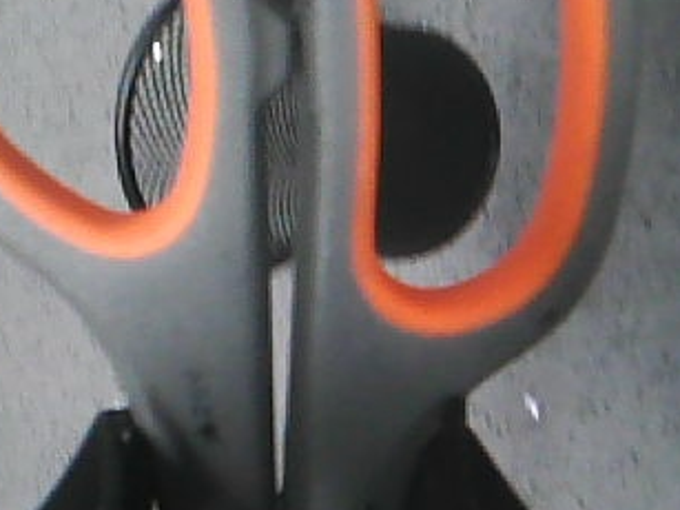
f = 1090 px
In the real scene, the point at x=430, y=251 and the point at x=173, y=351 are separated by 27.0 centimetres, point to point.
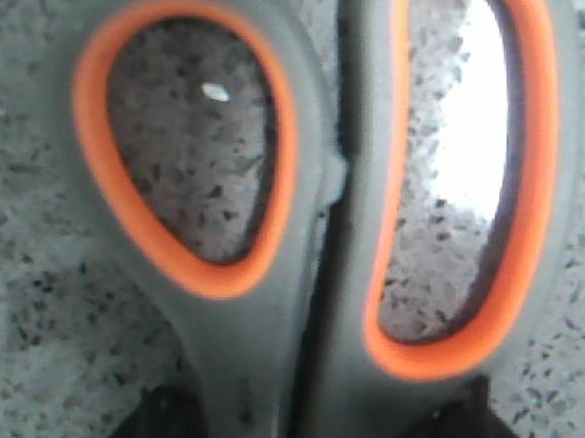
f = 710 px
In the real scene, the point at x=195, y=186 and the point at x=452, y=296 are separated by 4.6 centimetres, point to point.
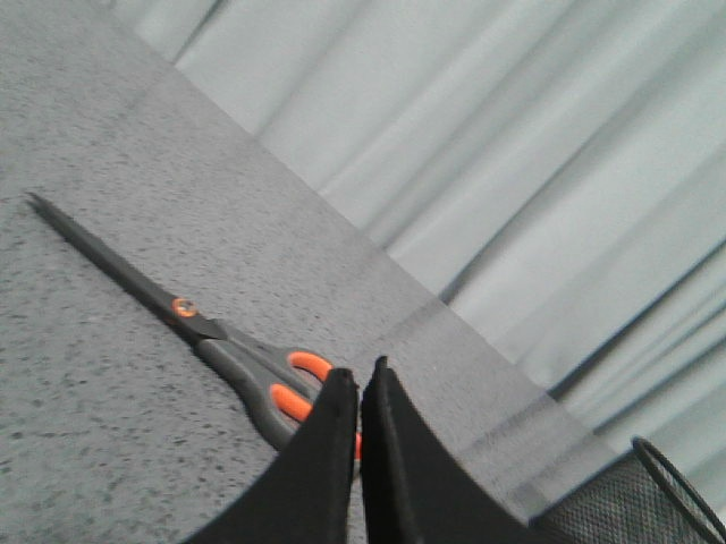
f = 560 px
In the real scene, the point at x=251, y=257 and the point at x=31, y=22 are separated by 21.5 centimetres, point to point.
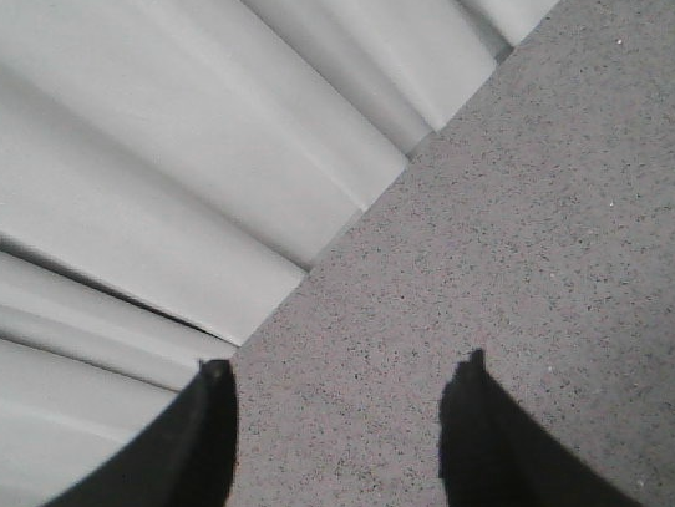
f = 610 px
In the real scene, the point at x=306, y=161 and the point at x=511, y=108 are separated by 20.4 centimetres, point to point.
